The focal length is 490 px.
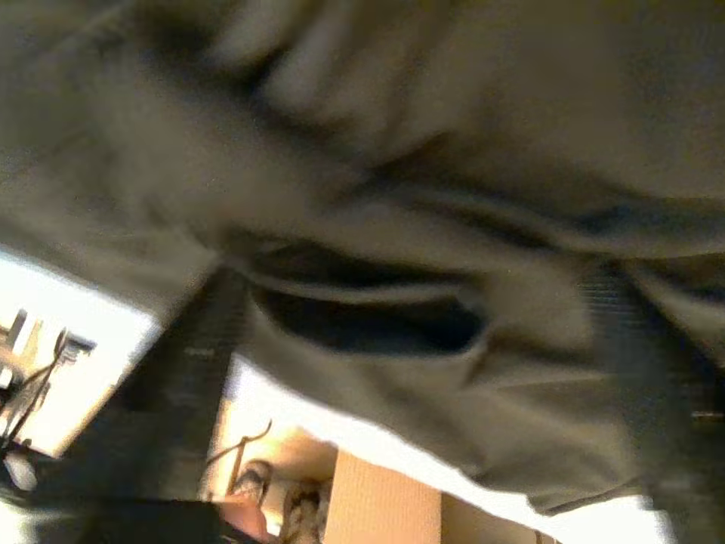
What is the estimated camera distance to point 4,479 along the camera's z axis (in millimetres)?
309

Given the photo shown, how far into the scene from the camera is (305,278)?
126mm

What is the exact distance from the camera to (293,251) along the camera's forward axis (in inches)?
4.79

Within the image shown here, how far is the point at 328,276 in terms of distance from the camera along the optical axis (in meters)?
0.126

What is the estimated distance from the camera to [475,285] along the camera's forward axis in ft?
0.399

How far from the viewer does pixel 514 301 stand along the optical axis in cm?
12.3
